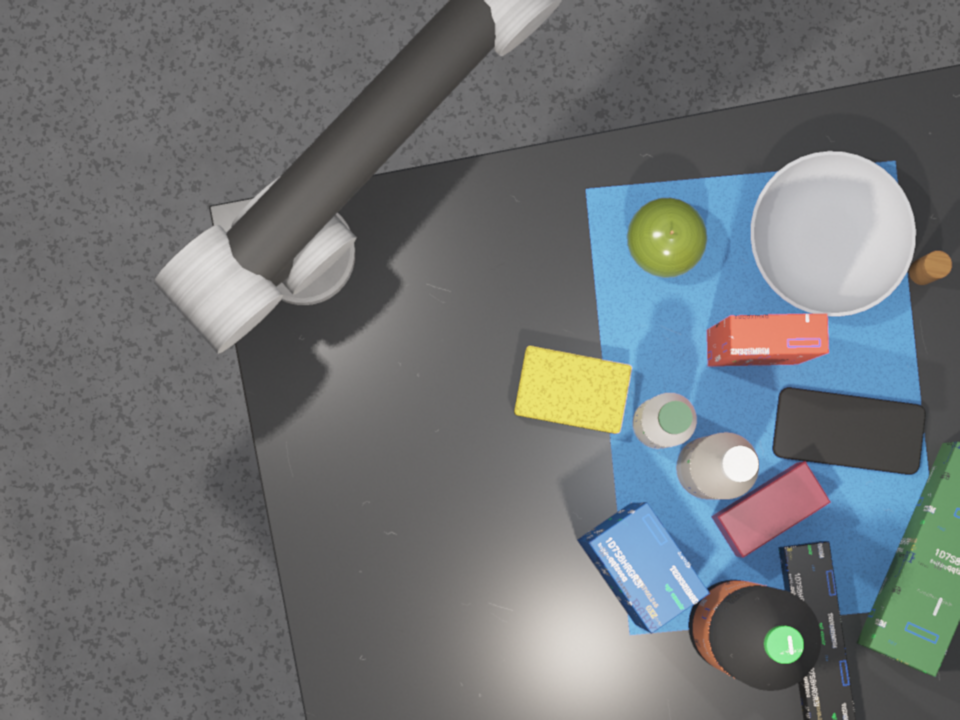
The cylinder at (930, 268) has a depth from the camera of 219 centimeters.
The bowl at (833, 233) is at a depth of 225 centimeters.
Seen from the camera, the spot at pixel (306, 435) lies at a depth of 223 centimeters.
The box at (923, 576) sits 217 centimeters from the camera.
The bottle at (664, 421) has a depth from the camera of 208 centimeters.
